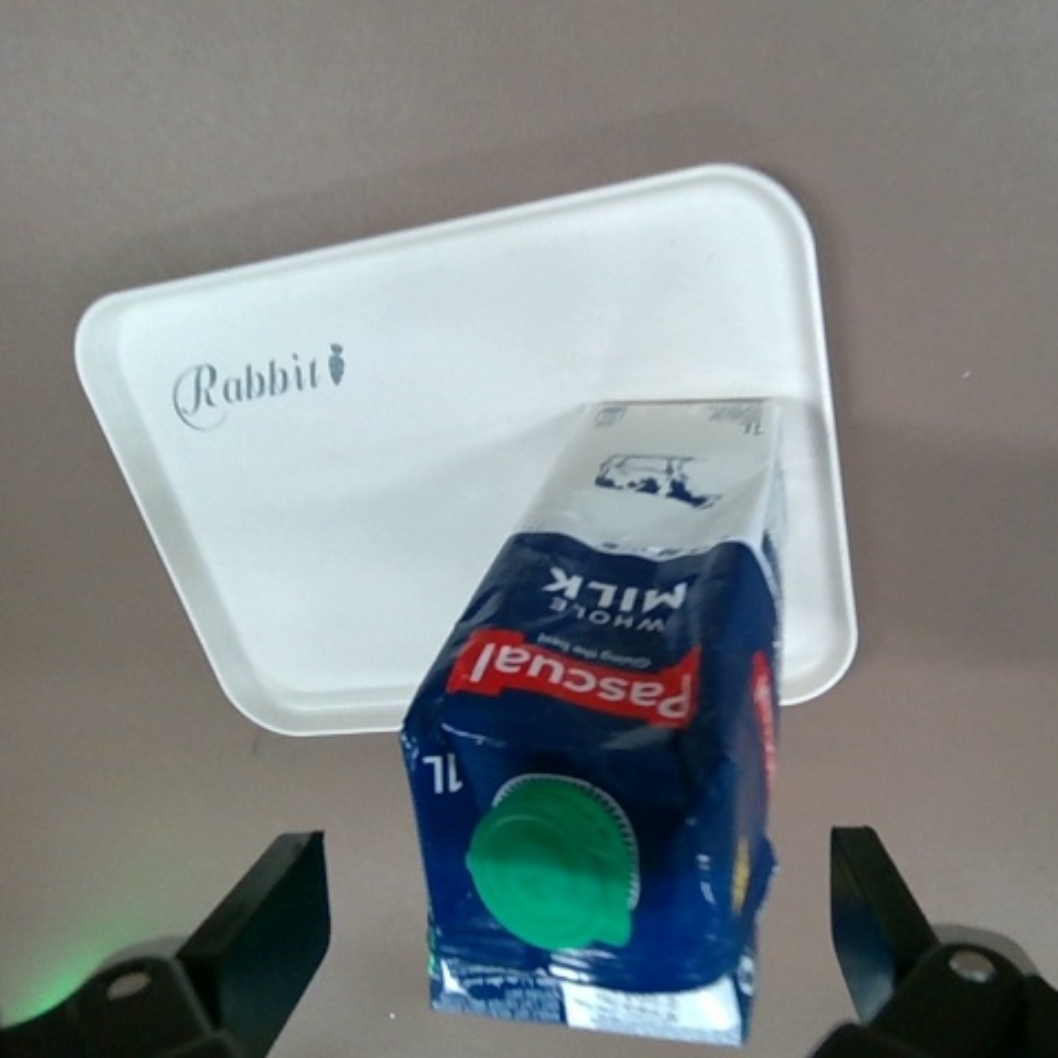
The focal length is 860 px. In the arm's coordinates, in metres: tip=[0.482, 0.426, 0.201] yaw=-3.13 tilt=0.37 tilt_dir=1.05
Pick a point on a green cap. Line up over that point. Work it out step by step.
Green cap: at (554, 869)
Spot straight below the gripper: (579, 842)
Gap right in the picture ~ -0.001 m
Gap up in the picture ~ 0.006 m, after correcting for the viewing angle (in raw pixels, the point is below the landing spot)
Picture right, in the arm's axes = (cos(yaw), sin(yaw)) = (cos(-3.13), sin(-3.13)) = (-1.000, -0.012)
Picture up, in the arm's axes = (-sin(yaw), cos(yaw)) = (0.012, -1.000)
Move = gap right * picture right + gap up * picture up = -0.001 * (-1.000, -0.012) + 0.006 * (0.012, -1.000) = (0.001, -0.006) m
New position = tip + move = (0.482, 0.426) + (0.001, -0.006) = (0.483, 0.420) m
Length of the move = sqrt(0.001**2 + (-0.006)**2) = 0.006 m
Lined up to begin with (within 0.02 m)? 0.006 < 0.02, so yes
